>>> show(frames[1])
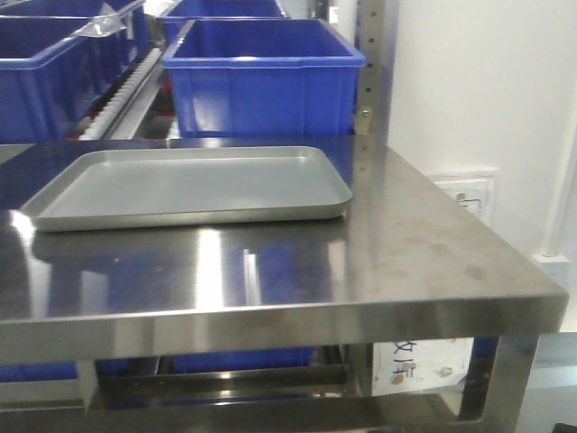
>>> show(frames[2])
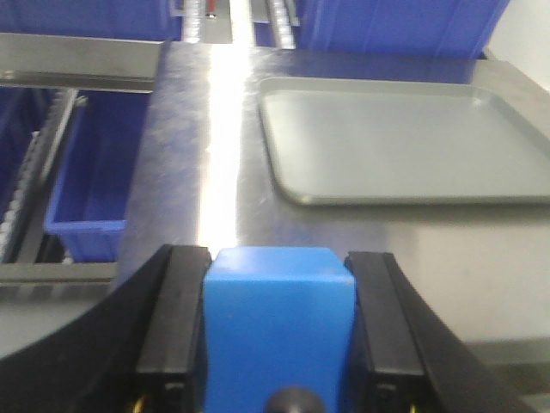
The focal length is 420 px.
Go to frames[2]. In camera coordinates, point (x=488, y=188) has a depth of 0.437 m.
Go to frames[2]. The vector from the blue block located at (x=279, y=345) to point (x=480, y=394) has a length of 0.043 m.
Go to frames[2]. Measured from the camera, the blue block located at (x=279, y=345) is 0.097 m away.
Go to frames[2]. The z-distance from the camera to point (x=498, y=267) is 0.358 m.
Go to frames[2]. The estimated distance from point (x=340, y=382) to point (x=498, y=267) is 0.316 m.
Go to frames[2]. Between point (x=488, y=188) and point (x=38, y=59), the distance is 0.708 m.
